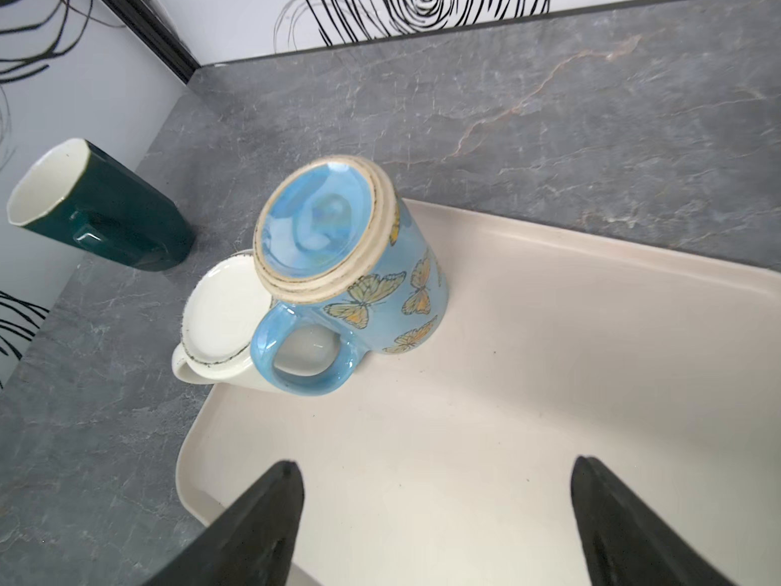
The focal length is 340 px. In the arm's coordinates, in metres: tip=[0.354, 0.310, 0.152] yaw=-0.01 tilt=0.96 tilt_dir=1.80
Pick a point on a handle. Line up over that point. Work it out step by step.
Handle: at (280, 321)
Going straight down, the gripper lands at: (501, 465)
Offset right in the picture: about -0.097 m
Offset up in the picture: about 0.066 m
Picture right, in the arm's axes = (cos(yaw), sin(yaw)) = (cos(-0.01), sin(-0.01)) = (1.000, -0.010)
Picture up, in the arm's axes = (-sin(yaw), cos(yaw)) = (0.010, 1.000)
Move = offset right * picture right + offset up * picture up = -0.097 * (1.000, -0.010) + 0.066 * (0.010, 1.000) = (-0.096, 0.067) m
Target = tip + move = (0.354, 0.310) + (-0.096, 0.067) = (0.258, 0.377) m
Distance to move = sqrt((-0.096)^2 + 0.067^2) = 0.117 m
Lined up before the move (within 0.02 m)? 0.117 >= 0.02, so no
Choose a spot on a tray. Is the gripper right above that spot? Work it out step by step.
Tray: at (661, 361)
Going straight down, the gripper lands at: (501, 465)
Offset right in the picture: about 0.102 m
Offset up in the picture: about 0.053 m
Picture right, in the arm's axes = (cos(yaw), sin(yaw)) = (cos(-0.01), sin(-0.01)) = (1.000, -0.010)
Picture up, in the arm's axes = (-sin(yaw), cos(yaw)) = (0.010, 1.000)
Move = offset right * picture right + offset up * picture up = 0.102 * (1.000, -0.010) + 0.053 * (0.010, 1.000) = (0.103, 0.052) m
Target = tip + move = (0.354, 0.310) + (0.103, 0.052) = (0.457, 0.362) m
Distance to move = sqrt(0.103^2 + 0.052^2) = 0.115 m
Lined up (within 0.02 m)? 0.115 >= 0.02, so no
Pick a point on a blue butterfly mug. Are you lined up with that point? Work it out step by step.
Blue butterfly mug: at (347, 267)
Going straight down, the gripper lands at: (501, 465)
Offset right in the picture: about -0.047 m
Offset up in the picture: about 0.079 m
Picture right, in the arm's axes = (cos(yaw), sin(yaw)) = (cos(-0.01), sin(-0.01)) = (1.000, -0.010)
Picture up, in the arm's axes = (-sin(yaw), cos(yaw)) = (0.010, 1.000)
Move = offset right * picture right + offset up * picture up = -0.047 * (1.000, -0.010) + 0.079 * (0.010, 1.000) = (-0.046, 0.079) m
Target = tip + move = (0.354, 0.310) + (-0.046, 0.079) = (0.308, 0.389) m
Distance to move = sqrt((-0.046)^2 + 0.079^2) = 0.091 m
Lined up (within 0.02 m)? 0.091 >= 0.02, so no
